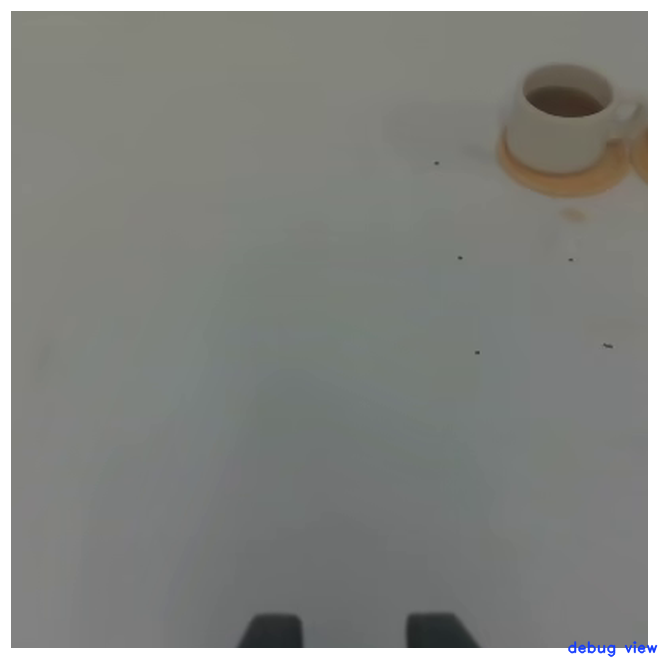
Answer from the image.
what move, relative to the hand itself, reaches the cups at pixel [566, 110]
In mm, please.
right 118 / up 54 / forward 311

